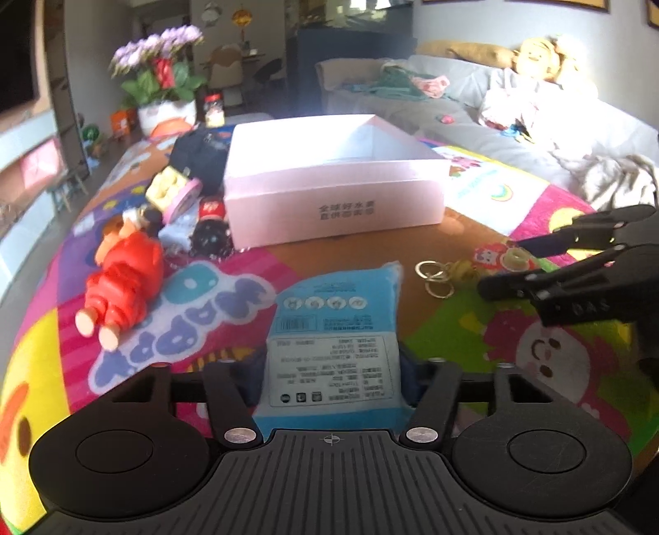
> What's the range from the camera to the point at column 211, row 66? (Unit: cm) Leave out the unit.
299.7
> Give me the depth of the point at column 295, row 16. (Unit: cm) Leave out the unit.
191.1
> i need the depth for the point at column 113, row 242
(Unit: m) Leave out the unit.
0.228
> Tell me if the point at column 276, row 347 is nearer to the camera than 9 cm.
no
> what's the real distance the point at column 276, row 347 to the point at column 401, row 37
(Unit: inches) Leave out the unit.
102.8
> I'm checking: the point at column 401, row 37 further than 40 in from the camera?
yes
